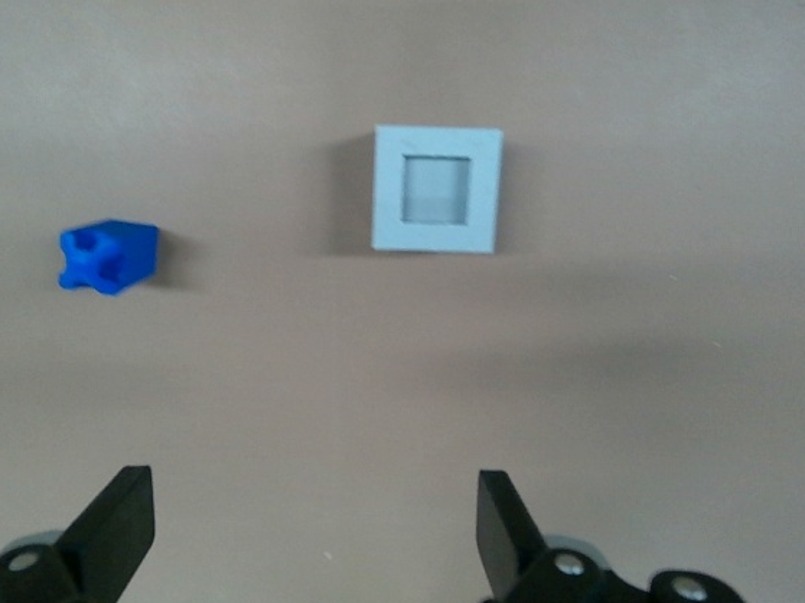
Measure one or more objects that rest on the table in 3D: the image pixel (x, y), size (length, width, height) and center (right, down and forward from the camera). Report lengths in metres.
blue plastic block: [108, 256], [0.050, 0.049, 0.092], [-0.233, -0.039, 0.432] m

